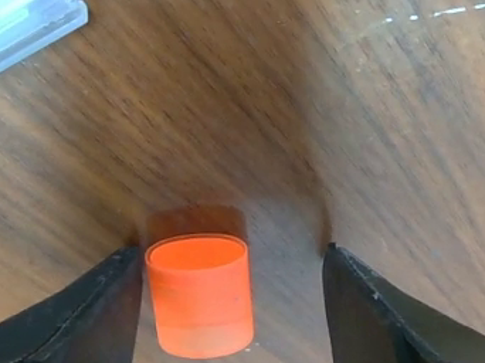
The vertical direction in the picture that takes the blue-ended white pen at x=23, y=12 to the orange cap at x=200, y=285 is down.
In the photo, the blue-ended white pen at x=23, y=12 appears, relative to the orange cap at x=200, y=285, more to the left.
